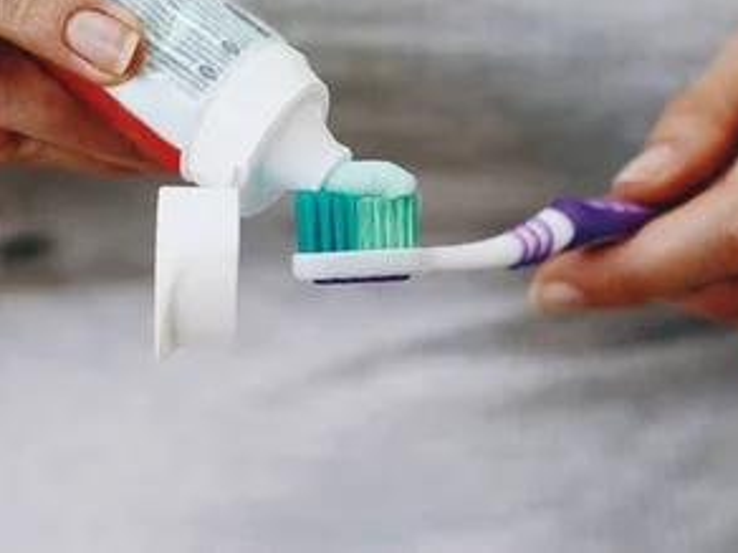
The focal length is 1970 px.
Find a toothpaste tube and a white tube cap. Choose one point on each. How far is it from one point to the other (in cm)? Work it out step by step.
Toothpaste tube: at (211, 87), depth ≈ 42.5 cm
White tube cap: at (195, 268), depth ≈ 42.8 cm
Gap in the image plane ≈ 4.0 cm
Depth gap = 42.8 - 42.5 = 0.3 cm
Distance = √(gap in the image plane² + depth gap²) = √(4.0² + 0.3²) = 4.0 cm
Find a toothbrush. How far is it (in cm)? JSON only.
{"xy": [463, 256], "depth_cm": 47.2}
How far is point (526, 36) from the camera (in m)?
0.549
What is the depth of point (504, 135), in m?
0.552
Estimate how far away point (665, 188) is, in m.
0.516
